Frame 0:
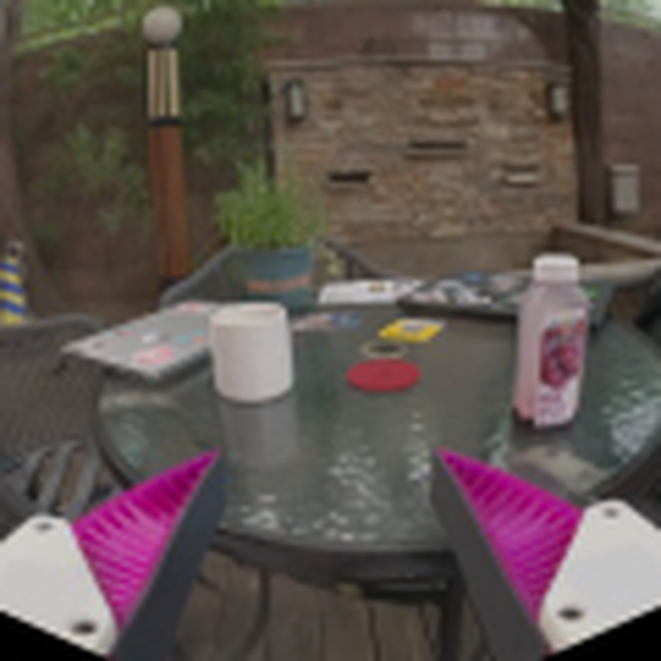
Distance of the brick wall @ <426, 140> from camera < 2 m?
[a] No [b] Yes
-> [a] No
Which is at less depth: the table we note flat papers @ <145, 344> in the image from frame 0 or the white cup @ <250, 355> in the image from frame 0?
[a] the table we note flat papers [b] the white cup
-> [b] the white cup
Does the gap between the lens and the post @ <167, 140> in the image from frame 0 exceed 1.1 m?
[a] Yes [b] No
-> [a] Yes
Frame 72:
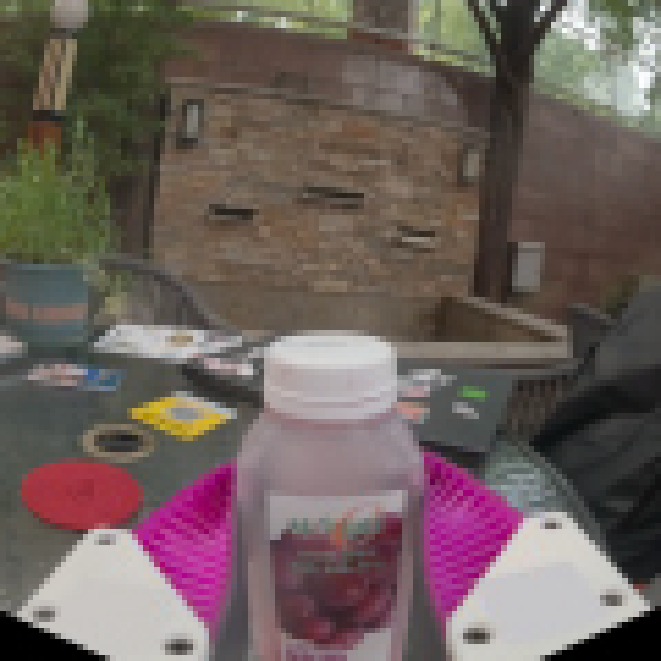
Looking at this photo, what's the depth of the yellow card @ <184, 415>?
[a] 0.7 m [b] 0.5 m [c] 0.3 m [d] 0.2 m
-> [b] 0.5 m
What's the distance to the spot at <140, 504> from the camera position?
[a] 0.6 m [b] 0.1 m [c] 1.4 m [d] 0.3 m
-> [d] 0.3 m
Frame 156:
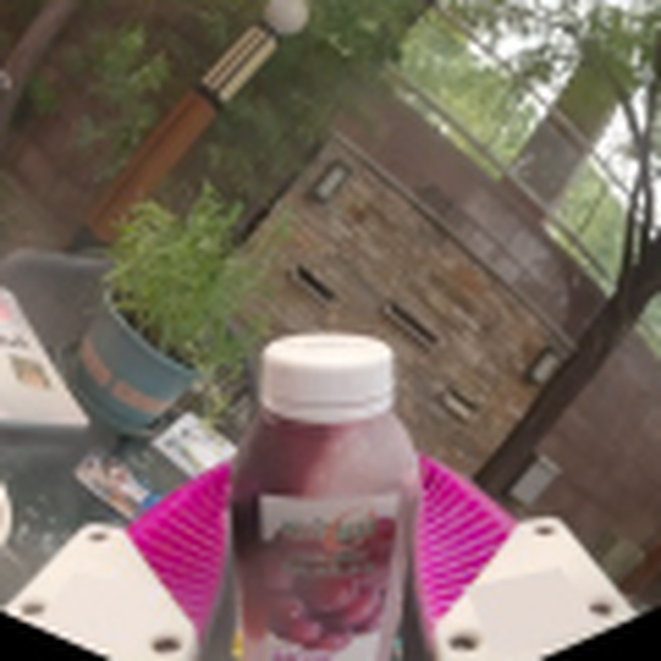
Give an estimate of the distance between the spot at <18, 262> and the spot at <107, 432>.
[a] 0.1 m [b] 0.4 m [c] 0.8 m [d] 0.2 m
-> [b] 0.4 m
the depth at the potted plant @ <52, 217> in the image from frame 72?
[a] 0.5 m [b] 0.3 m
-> [a] 0.5 m
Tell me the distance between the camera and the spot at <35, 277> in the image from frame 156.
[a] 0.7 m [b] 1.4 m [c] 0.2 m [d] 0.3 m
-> [a] 0.7 m
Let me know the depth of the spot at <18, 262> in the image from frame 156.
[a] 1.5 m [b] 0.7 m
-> [b] 0.7 m
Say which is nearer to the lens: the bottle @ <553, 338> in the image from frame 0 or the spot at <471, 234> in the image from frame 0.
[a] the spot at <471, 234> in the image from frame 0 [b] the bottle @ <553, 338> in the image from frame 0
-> [b] the bottle @ <553, 338> in the image from frame 0
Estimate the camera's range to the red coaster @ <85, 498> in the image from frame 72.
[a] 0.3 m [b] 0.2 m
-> [a] 0.3 m
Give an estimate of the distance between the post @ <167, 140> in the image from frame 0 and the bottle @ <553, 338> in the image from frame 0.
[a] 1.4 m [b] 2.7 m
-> [b] 2.7 m
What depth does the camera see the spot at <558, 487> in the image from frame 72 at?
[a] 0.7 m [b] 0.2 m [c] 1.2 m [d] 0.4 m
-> [d] 0.4 m
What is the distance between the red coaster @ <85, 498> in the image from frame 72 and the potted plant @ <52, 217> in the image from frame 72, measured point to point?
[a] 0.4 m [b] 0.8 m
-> [a] 0.4 m
